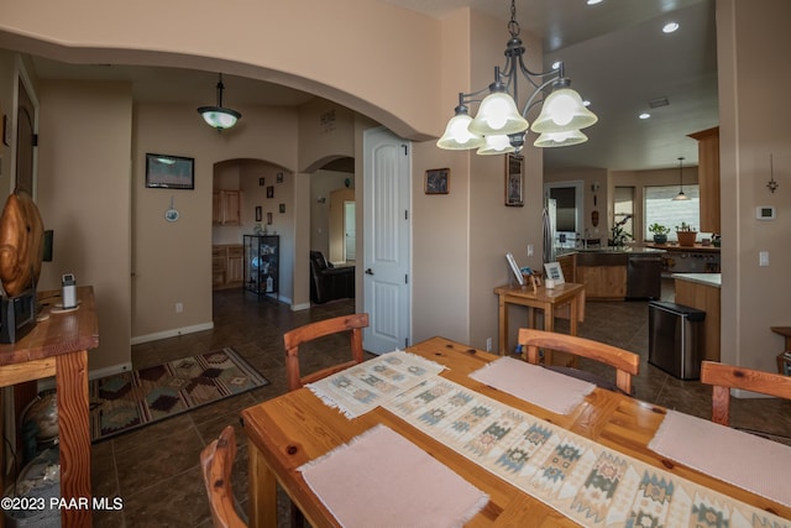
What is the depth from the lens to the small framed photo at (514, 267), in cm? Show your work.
Edges: (507, 252), (523, 285)
Real size parallel to the image plane ≈ 34.5 cm
Size in the image = √((523 - 507)² + (285 - 252)²) = 37 px
Focal length ≈ 350 px
Depth = focal length · real size / size in the image = 350 · 34.5 / 37 = 326.4 cm
